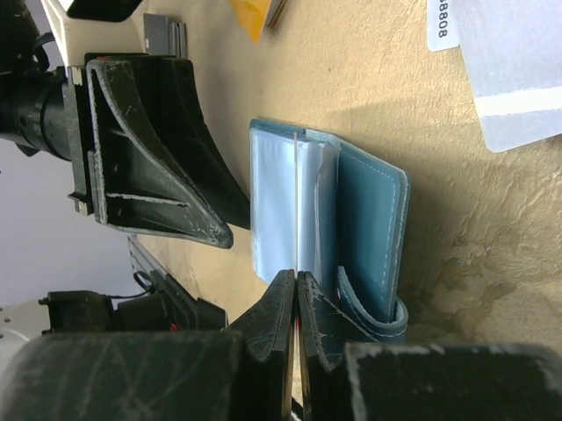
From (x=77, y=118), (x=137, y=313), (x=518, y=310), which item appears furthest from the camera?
(x=137, y=313)

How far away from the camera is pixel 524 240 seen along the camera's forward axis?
0.11m

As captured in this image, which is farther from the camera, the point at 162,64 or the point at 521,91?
the point at 162,64

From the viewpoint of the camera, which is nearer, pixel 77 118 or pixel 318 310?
pixel 318 310

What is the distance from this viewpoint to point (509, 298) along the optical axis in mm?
114

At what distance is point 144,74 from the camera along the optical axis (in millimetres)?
240

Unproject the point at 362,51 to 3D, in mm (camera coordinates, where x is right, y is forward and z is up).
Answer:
(33, 153, 64)

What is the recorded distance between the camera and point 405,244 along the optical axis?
0.489 feet

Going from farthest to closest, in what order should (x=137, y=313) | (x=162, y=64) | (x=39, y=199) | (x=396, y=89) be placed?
(x=39, y=199) → (x=137, y=313) → (x=162, y=64) → (x=396, y=89)

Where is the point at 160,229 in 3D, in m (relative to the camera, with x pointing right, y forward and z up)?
(-0.075, 0.243, -0.012)

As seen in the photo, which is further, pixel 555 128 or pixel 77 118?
pixel 77 118

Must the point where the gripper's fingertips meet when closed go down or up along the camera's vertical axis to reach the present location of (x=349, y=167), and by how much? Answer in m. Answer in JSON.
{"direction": "up", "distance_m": 0.042}

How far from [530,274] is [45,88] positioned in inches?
11.20

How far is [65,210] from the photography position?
2.317 feet

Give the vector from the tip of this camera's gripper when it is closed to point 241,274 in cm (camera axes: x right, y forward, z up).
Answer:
(-3.7, 15.6, -2.2)

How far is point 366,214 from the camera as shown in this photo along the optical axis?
0.11 metres

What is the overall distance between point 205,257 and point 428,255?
0.907ft

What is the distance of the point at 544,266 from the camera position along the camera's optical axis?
104 millimetres

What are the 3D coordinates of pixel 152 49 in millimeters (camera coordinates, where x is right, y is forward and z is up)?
(-125, 381, 158)

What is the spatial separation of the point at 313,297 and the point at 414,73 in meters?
0.09

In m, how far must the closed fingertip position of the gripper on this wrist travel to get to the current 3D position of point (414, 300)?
0.05

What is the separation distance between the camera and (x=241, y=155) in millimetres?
268

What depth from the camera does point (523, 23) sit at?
8.4 cm

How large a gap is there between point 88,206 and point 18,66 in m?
0.10

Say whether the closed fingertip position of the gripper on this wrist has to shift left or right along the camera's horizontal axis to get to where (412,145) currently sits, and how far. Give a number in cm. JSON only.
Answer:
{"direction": "right", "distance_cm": 4.2}

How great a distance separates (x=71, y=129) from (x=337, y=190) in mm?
176

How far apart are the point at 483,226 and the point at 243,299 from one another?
8.84 inches
